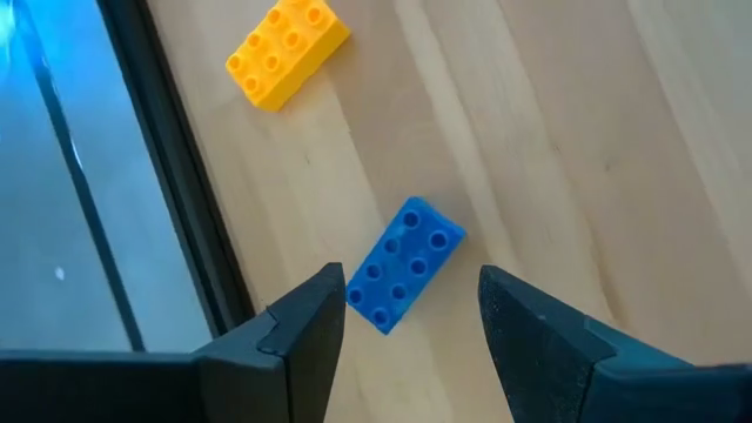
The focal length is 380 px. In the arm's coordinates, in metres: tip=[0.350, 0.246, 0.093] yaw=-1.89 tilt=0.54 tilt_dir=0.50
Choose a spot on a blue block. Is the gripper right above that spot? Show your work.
Blue block: at (405, 264)
Spot straight below the gripper: (472, 255)
Gap right in the image ≈ -0.028 m
Gap up in the image ≈ -0.003 m
Image right, in the arm's axes = (cos(yaw), sin(yaw)) = (cos(-1.89), sin(-1.89)) = (-0.314, -0.949)
Image up, in the arm's axes = (-sin(yaw), cos(yaw)) = (0.949, -0.314)
Move = gap right × image right + gap up × image up = -0.028 × (-0.314, -0.949) + (-0.003) × (0.949, -0.314) = (0.006, 0.028) m
Goal = tip + move = (0.350, 0.246) + (0.006, 0.028) = (0.356, 0.274) m
Distance to move = √(0.006² + 0.028²) = 0.029 m
Lined up (within 0.02 m)? 0.029 ≥ 0.02, so no
